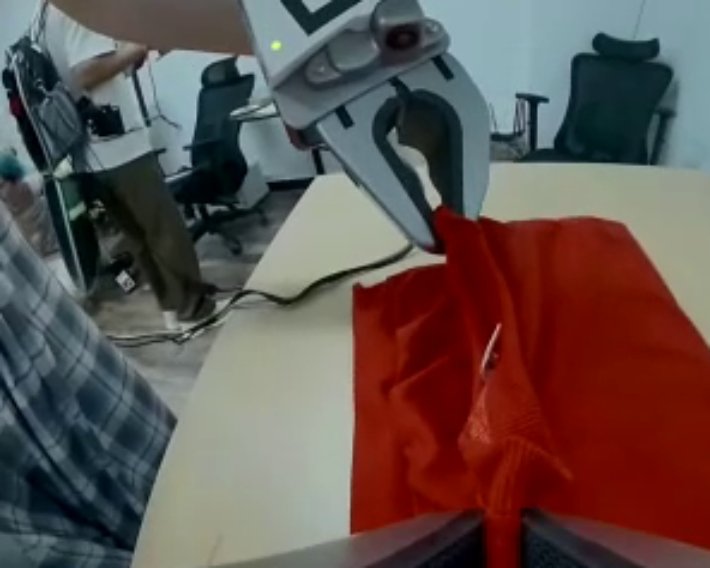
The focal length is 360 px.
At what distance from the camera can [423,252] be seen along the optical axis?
37.3 centimetres

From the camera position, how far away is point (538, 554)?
0.070 metres

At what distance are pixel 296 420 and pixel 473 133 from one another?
0.706 feet

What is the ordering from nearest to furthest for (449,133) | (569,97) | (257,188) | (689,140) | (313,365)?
(449,133) → (313,365) → (689,140) → (569,97) → (257,188)

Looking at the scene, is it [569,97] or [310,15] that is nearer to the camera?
[310,15]

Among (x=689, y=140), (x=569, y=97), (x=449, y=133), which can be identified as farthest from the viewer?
(x=569, y=97)

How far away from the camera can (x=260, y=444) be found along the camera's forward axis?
0.789ft

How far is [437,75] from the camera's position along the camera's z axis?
0.652ft

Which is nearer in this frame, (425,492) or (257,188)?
(425,492)

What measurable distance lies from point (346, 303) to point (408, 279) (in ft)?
0.200

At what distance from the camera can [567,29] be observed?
4.970ft

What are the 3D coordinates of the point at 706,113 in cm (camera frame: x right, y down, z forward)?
(130.7, -77.6, 95.4)

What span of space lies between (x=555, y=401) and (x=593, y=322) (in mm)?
85

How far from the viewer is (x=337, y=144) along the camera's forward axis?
0.205m

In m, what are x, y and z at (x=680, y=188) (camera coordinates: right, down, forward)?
(0.478, -0.173, 0.407)

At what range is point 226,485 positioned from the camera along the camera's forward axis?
0.223 m

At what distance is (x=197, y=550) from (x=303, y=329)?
0.595 feet

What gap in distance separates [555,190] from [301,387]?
0.416 metres

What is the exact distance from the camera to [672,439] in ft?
0.448

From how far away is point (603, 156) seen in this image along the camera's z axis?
1.441 metres

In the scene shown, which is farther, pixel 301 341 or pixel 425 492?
pixel 301 341

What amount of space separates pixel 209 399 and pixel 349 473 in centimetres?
13.7

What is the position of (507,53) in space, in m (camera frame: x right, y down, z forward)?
(0.739, -1.331, 1.788)
